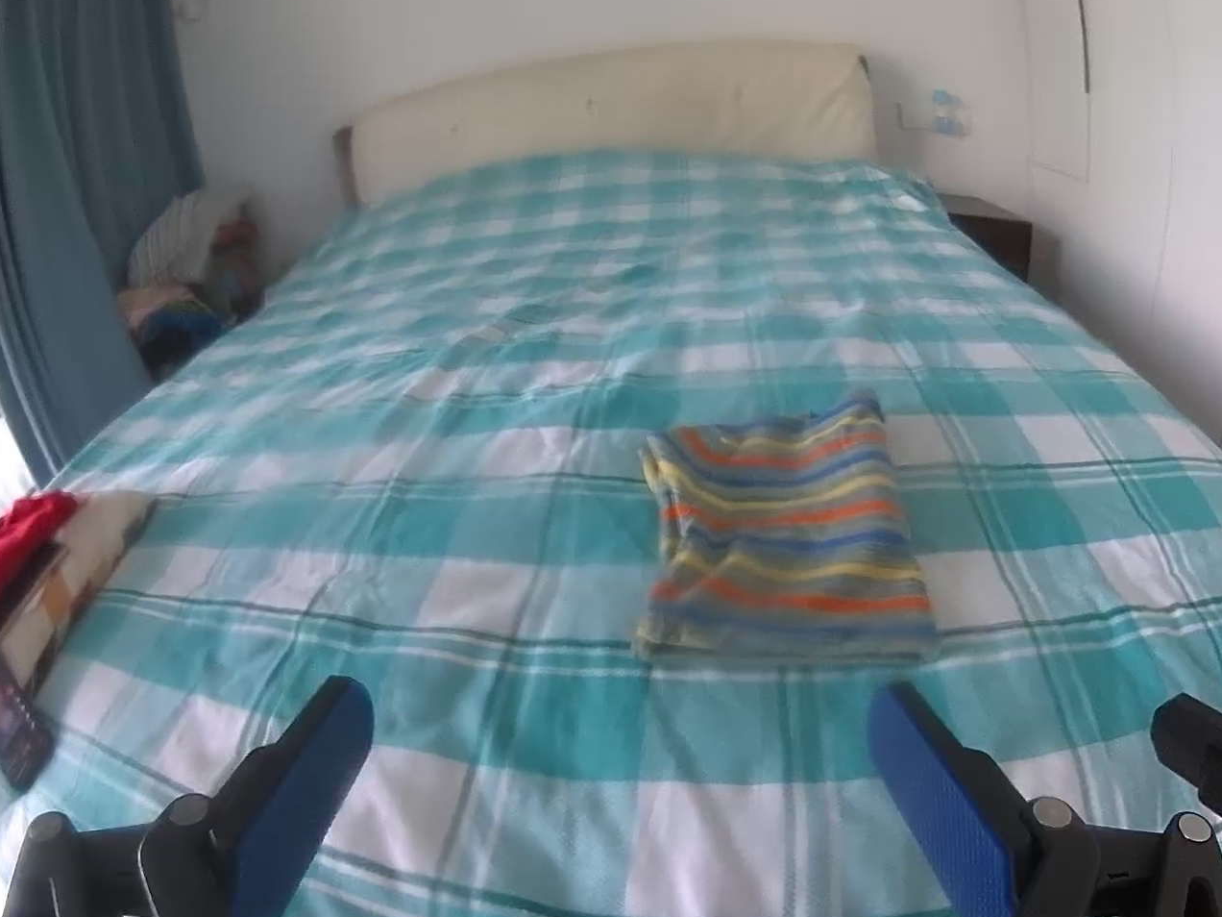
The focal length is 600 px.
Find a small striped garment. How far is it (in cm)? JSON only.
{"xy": [787, 552], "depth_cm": 37.8}
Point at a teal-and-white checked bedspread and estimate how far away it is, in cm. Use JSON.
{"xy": [574, 838], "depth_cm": 26.3}
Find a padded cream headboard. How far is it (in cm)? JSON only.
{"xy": [755, 96], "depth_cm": 133.5}
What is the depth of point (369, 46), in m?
1.390
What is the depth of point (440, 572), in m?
0.431
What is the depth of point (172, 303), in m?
1.496
